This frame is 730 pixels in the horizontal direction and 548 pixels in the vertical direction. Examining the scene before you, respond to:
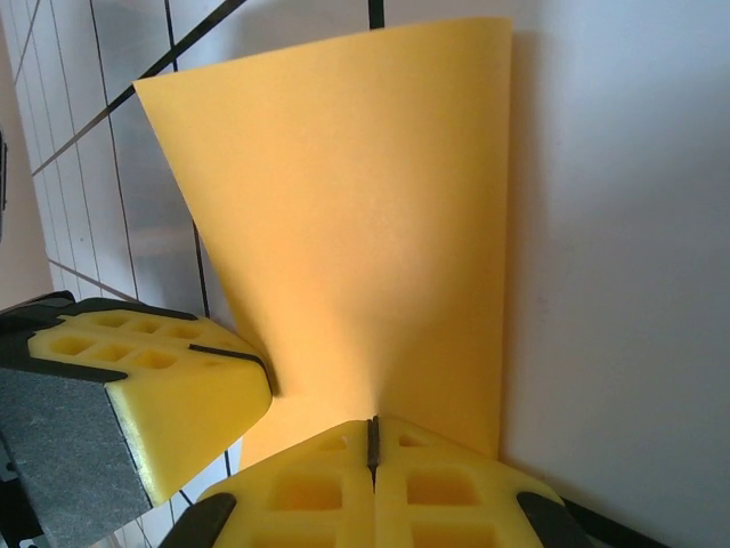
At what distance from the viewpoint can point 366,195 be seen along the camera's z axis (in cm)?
7.5

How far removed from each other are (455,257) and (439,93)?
23 mm

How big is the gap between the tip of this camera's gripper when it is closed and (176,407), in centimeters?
5.3

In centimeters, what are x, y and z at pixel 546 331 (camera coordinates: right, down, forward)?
(2.6, 0.8, 6.5)

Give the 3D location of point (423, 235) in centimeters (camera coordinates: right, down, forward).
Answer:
(0.9, -0.7, 6.9)

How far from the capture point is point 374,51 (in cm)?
6.3

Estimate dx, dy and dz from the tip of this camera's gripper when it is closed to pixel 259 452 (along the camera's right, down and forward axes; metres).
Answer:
(-0.037, 0.023, 0.056)

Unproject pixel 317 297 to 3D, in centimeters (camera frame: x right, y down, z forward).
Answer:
(-1.0, 0.4, 9.6)

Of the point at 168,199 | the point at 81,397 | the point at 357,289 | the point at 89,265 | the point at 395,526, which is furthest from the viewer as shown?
the point at 89,265

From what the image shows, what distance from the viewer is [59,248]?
0.450 meters

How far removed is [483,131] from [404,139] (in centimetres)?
1.1

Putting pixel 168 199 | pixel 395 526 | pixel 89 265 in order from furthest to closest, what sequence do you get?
pixel 89 265 > pixel 168 199 > pixel 395 526

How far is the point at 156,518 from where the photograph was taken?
1.006ft

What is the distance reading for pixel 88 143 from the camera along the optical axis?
0.272 metres

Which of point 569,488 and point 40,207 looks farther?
point 40,207

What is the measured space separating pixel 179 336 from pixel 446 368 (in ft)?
0.326

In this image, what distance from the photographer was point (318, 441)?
3.13 inches

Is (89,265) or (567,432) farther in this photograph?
(89,265)

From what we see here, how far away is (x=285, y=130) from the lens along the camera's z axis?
0.276 feet

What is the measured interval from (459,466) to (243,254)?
7.5 centimetres

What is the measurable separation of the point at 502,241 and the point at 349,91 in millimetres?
33

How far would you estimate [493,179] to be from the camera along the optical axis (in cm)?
6.3

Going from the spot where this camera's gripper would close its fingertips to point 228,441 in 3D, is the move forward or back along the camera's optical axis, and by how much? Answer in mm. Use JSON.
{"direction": "forward", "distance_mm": 30}

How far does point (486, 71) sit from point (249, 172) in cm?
5.8

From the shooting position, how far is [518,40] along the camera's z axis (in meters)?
0.061

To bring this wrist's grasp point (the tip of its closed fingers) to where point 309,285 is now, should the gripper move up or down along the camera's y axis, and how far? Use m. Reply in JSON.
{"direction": "up", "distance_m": 0.033}

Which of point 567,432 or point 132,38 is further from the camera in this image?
point 132,38
